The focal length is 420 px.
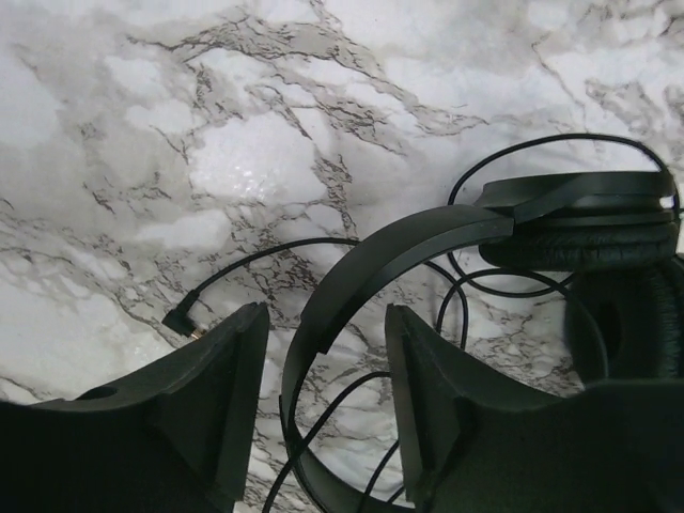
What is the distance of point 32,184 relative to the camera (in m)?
0.176

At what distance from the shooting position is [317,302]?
0.137 m

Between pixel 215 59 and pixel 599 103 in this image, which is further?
pixel 599 103

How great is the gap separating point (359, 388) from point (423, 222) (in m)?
0.101

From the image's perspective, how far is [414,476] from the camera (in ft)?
0.307

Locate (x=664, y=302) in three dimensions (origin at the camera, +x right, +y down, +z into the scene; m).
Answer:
(0.115, 0.015, 0.149)

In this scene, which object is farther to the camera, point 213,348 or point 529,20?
point 529,20

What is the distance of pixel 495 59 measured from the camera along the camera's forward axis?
19.0 cm

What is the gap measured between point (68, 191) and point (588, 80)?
0.790ft

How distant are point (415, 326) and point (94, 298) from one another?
0.148 metres

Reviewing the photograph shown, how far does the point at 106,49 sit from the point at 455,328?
0.198 m

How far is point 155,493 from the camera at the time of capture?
66 millimetres

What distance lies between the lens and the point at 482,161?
0.195 metres

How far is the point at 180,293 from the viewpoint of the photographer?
0.620ft

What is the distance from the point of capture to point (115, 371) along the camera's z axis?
0.191 metres

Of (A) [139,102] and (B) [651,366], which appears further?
(A) [139,102]

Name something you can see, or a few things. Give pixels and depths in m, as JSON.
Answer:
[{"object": "black headphones", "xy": [428, 229], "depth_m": 0.134}]

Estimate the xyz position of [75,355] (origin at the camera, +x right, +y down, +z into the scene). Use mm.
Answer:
(-122, 42, 188)
